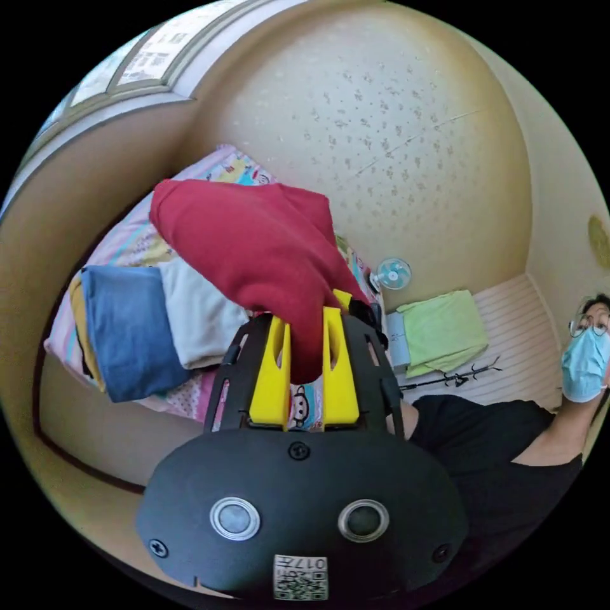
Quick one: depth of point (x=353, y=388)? 7.2 centimeters
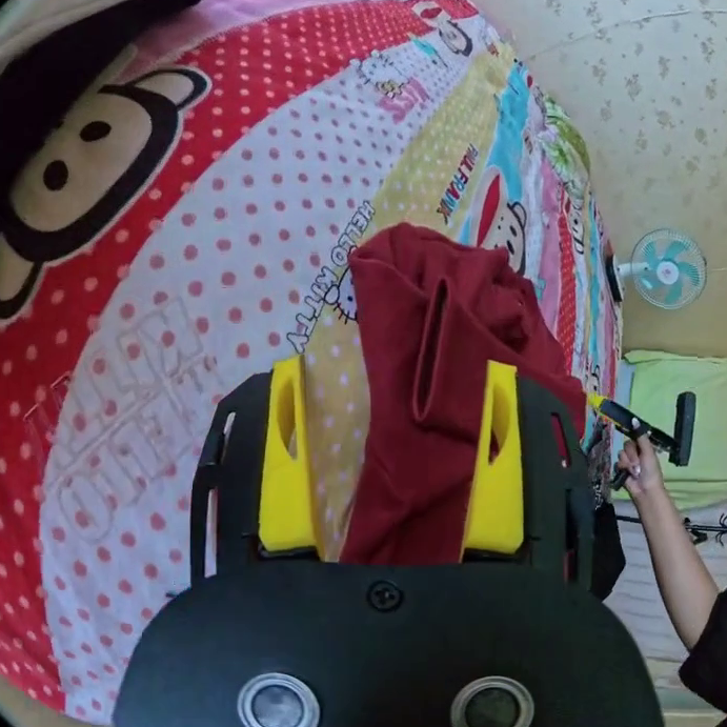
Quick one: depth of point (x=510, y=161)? 41.6 centimeters
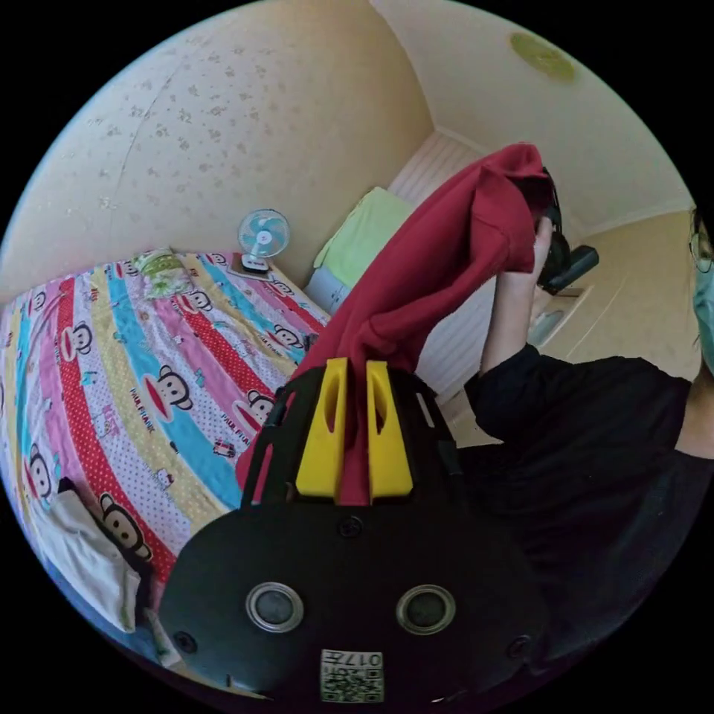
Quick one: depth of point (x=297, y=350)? 101.9 centimeters
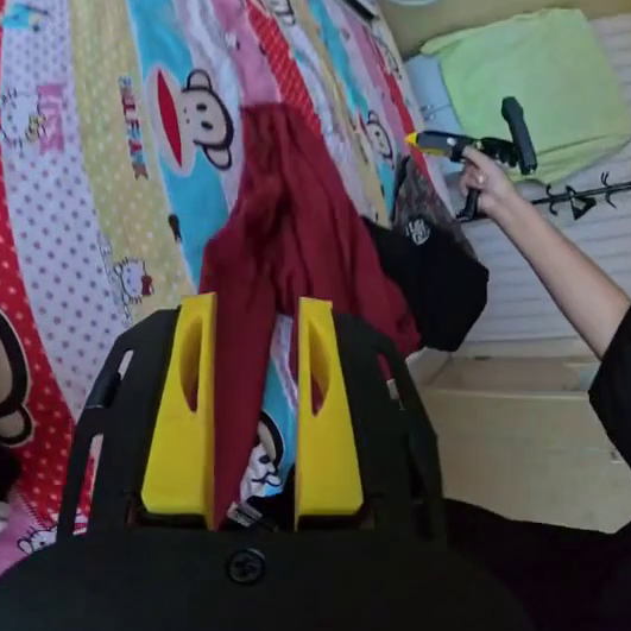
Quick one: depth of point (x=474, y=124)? 171.5 centimeters
